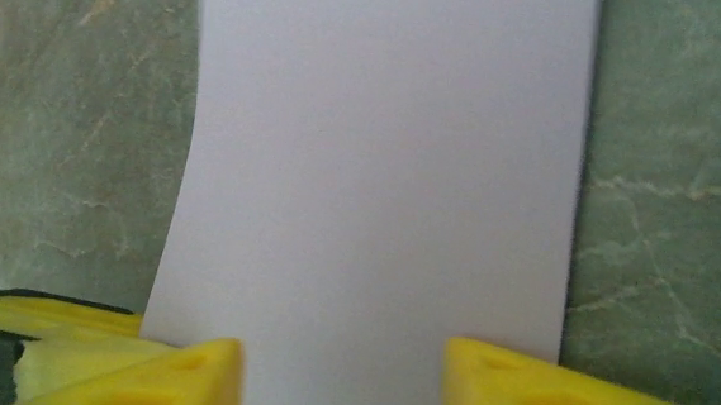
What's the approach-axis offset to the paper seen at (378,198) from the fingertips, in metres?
0.028 m.
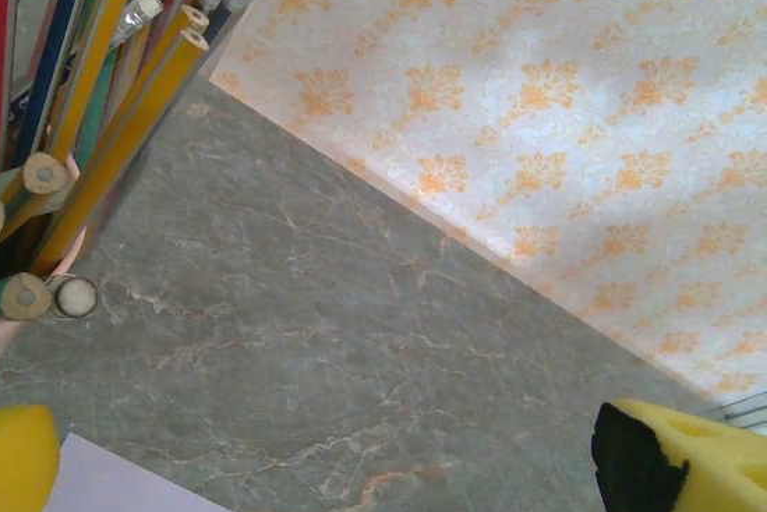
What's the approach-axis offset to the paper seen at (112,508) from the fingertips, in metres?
0.088 m.
